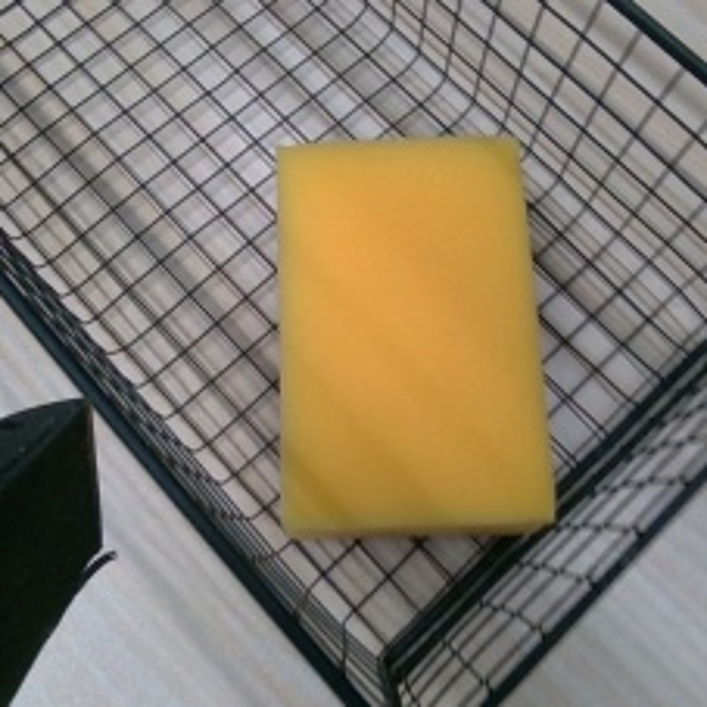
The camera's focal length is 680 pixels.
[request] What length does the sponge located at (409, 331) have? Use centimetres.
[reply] About 10cm
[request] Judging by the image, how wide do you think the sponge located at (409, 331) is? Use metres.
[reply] About 0.06m
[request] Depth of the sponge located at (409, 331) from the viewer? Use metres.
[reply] About 0.17m
